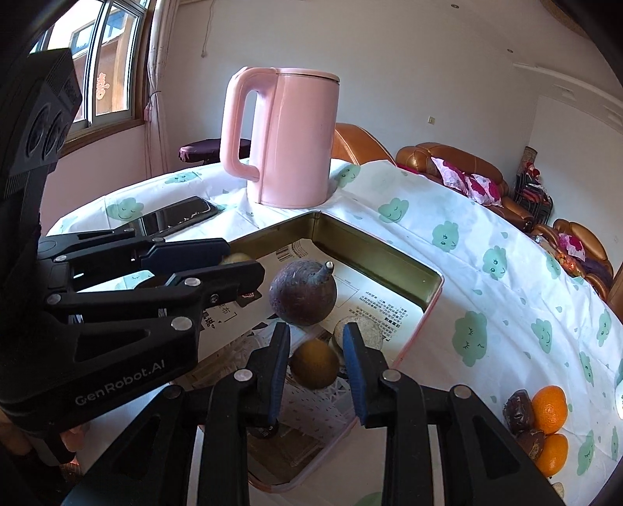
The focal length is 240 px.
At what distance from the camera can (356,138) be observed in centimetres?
118.6

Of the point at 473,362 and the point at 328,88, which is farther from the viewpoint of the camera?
the point at 328,88

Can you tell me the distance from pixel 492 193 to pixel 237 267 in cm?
317.6

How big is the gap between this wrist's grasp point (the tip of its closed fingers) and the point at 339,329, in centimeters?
2.2

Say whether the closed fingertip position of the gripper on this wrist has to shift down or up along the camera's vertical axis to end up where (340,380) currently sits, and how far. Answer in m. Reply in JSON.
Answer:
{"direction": "down", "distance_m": 0.039}

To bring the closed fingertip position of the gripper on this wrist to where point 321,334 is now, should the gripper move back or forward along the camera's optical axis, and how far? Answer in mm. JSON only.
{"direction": "forward", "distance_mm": 48}

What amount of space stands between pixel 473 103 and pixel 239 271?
361.1 centimetres

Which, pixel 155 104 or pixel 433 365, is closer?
pixel 433 365

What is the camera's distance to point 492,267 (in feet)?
0.946

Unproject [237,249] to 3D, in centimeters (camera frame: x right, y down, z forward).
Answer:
(-6.4, -1.5, 19.1)

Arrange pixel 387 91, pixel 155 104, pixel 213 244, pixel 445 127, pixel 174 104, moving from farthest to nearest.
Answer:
pixel 445 127
pixel 387 91
pixel 174 104
pixel 155 104
pixel 213 244

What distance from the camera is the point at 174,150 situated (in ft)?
5.692

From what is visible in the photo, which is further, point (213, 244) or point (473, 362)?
point (473, 362)

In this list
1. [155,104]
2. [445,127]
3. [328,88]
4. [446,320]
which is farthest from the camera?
[445,127]

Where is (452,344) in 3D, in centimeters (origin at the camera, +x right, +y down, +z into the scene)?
(12.5, 6.9, 18.3)

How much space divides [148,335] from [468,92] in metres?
3.604

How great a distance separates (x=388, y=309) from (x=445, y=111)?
123.09 inches

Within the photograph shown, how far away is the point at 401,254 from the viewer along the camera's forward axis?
0.207 m

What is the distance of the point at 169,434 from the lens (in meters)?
0.044

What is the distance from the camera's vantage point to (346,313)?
0.655 ft

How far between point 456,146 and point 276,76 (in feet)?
10.524

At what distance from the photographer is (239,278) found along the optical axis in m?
0.116

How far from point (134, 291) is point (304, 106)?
309 millimetres

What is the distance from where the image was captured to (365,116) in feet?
6.773

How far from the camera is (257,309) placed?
0.621 ft

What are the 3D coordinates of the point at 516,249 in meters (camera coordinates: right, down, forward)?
(0.320, -0.030, 0.278)

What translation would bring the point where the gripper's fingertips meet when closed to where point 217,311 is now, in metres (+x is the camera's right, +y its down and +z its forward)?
(-0.078, -0.002, 0.049)
